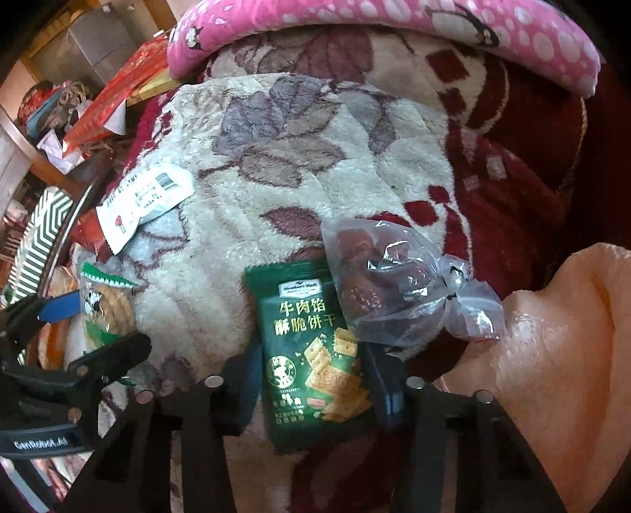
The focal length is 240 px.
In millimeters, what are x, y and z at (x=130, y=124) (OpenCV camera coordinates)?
(-510, -417, 442)

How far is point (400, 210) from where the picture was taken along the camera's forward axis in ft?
0.49

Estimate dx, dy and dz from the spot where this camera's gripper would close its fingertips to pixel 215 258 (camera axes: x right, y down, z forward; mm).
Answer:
(-60, -45, 11)

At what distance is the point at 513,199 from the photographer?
0.13 metres

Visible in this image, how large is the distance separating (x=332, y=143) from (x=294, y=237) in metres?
0.09

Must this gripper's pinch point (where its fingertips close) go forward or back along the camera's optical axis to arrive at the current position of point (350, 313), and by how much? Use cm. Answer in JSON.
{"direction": "back", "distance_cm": 2.8}

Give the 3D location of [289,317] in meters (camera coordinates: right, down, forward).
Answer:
(-0.010, 0.021, 0.112)

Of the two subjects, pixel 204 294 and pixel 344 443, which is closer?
pixel 344 443

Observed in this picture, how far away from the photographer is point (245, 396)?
7.4cm

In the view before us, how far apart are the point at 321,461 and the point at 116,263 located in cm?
18.8

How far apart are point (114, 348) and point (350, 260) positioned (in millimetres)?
123

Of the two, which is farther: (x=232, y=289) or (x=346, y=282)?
(x=232, y=289)

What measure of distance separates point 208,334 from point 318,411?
0.228ft

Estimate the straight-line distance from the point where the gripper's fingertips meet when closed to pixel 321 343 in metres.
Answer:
0.02

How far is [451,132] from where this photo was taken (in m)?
0.14

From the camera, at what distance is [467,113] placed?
137 millimetres

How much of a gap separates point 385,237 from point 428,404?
7.1cm

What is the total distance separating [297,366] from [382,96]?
190 mm

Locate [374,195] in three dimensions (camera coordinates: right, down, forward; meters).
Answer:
(0.042, -0.052, 0.153)

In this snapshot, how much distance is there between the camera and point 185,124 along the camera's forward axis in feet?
0.69

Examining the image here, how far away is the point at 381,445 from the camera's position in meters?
0.09

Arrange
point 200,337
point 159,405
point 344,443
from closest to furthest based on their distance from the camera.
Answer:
point 159,405 < point 344,443 < point 200,337

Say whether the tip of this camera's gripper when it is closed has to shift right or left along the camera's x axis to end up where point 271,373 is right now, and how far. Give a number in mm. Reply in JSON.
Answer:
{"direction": "left", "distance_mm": 19}

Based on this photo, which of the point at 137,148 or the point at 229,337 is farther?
the point at 137,148

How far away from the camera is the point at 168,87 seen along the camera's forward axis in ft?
0.98

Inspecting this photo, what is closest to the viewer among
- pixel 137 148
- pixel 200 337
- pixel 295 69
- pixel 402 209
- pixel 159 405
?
pixel 159 405

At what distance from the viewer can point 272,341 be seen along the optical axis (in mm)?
107
